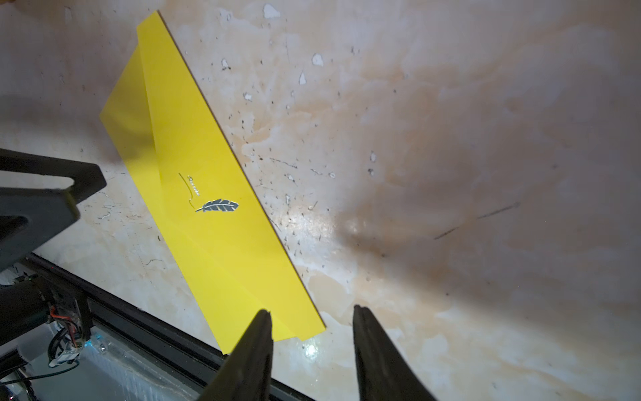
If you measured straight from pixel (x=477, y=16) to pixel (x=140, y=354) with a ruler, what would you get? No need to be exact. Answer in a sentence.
The 3D distance between pixel (x=477, y=16) and pixel (x=140, y=354) comes to 40 cm.
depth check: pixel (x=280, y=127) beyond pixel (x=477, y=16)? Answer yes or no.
Yes
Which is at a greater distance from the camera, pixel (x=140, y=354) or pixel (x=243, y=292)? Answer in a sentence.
Out of pixel (x=140, y=354) and pixel (x=243, y=292), the one further from the camera is pixel (x=140, y=354).
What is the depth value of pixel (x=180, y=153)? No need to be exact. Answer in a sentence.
The camera is separated from pixel (x=180, y=153) by 17 cm.
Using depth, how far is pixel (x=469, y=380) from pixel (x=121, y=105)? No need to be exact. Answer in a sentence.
Pixel (x=469, y=380) and pixel (x=121, y=105) are 29 cm apart.
